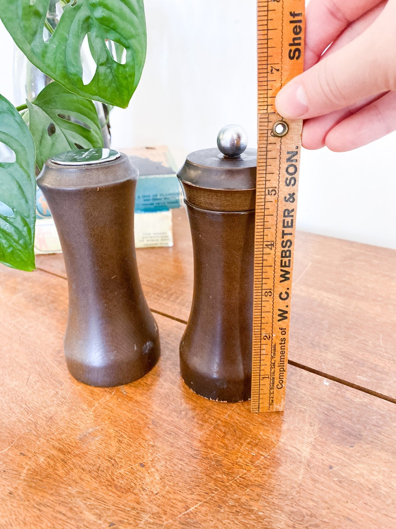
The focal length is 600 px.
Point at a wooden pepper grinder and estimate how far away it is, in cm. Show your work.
Location: (219, 267)
Edge pixels: (217, 398), (224, 127)
Span in pixels = √((224 − 217)² + (398 − 127)²) = 271 px
Real span ≈ 14.6 cm
Distance = focal length × real span ÷ span in pixels = 600 × 14.6 ÷ 271 = 32.3 cm
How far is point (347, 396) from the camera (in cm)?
34.6
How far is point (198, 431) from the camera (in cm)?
32.6
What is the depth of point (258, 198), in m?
0.298
